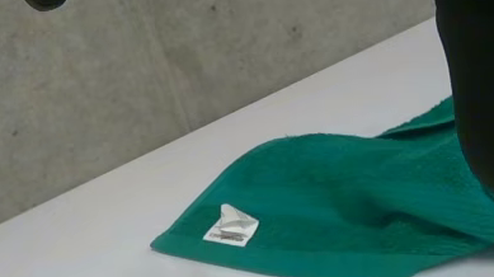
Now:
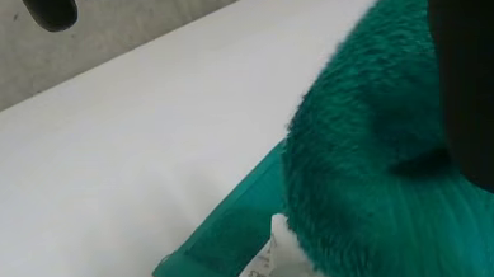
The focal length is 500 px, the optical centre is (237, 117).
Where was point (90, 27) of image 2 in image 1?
[88, 140]
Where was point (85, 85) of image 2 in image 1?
[81, 201]
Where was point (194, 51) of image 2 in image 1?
[190, 168]
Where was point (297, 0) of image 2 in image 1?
[292, 115]
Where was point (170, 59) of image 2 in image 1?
[166, 175]
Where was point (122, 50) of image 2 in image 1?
[119, 162]
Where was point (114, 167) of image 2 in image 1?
out of view
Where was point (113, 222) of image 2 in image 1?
out of view
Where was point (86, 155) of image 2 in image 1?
out of view
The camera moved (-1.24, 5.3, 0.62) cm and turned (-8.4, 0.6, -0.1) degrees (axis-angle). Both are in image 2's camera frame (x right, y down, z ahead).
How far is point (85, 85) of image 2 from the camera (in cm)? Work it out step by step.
Match in image 1: (81, 201)
Lens distortion: small
Without the rotation = (81, 201) rotated by (8.4, -0.6, 0.1) degrees = (77, 127)
Parallax in y = 127 - 85 = 42 px
Pixels from centre = 127 - 117 = 10 px
Depth = (focal length · move down - pixels from centre · move ahead) / parallax = (500 · 5.3 - 10 · 0.62) / 42 = (2650 - 6.2) / 42 = 2643.8 / 42 = 62.9 cm
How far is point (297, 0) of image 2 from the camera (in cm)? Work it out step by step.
Match in image 1: (292, 115)
Lens distortion: small
Without the rotation = (292, 115) rotated by (8.4, -0.6, 0.1) degrees = (287, 41)
Parallax in y = 41 - 0 = 41 px
Pixels from centre = 41 - 117 = -76 px
Depth = (focal length · move down - pixels from centre · move ahead) / parallax = (500 · 5.3 - (-76) · 0.62) / 41 = (2650 - (-47.12)) / 41 = 2697.12 / 41 = 65.8 cm
